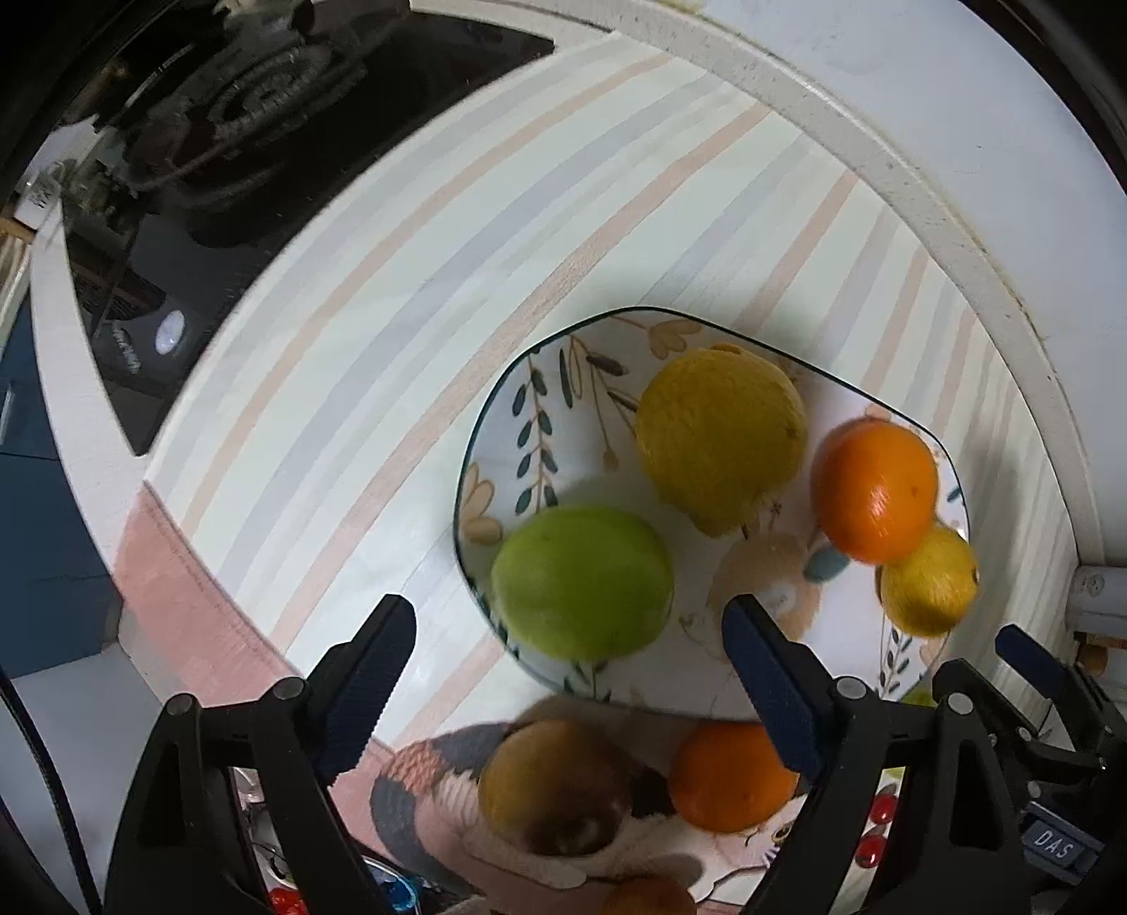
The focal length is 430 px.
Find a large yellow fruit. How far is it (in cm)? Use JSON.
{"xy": [719, 437], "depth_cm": 12.2}
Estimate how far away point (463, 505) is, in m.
0.151
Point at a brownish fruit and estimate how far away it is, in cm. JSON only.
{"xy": [557, 789], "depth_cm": 12.7}
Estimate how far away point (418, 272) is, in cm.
18.4
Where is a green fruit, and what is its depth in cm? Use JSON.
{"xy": [583, 581], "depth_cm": 12.3}
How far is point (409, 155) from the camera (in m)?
0.186
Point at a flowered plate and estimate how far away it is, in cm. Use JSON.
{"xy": [494, 423], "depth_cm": 15.6}
